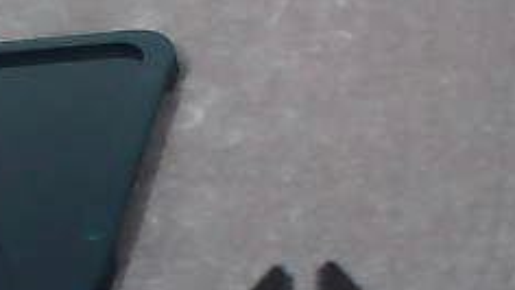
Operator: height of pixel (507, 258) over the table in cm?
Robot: 0.0 centimetres
